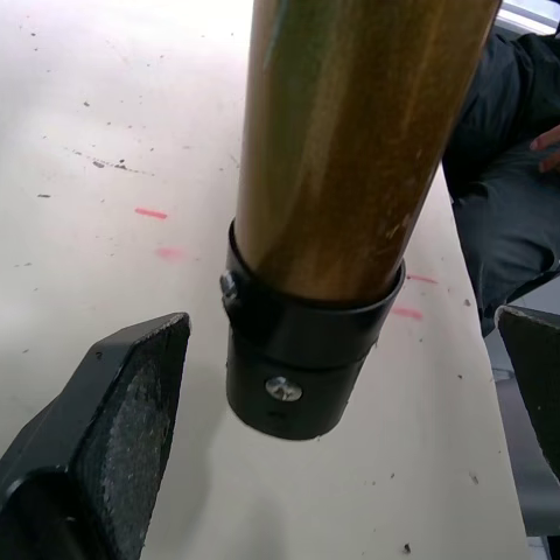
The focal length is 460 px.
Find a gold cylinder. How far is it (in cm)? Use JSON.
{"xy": [356, 88], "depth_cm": 5.4}
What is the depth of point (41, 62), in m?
0.20
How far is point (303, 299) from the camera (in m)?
0.07
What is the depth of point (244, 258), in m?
0.07
